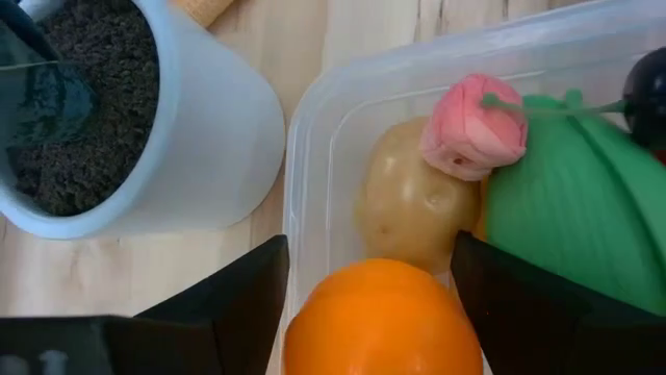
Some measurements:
Next, the distance between the white plant pot located at column 157, row 136 and the surface at column 255, row 154. (Unit: cm) Use a full sentence.
The 3D distance between the white plant pot located at column 157, row 136 and the surface at column 255, row 154 comes to 5.0 centimetres.

Give me the range from the camera to the orange located at column 380, row 317. (Unit: cm) Use a full sentence.
The camera depth at the orange located at column 380, row 317 is 7.5 centimetres.

For this image, determine the depth of the white plant pot located at column 157, row 136. (Unit: cm) Use a full sentence.
The white plant pot located at column 157, row 136 is at a depth of 9.8 centimetres.

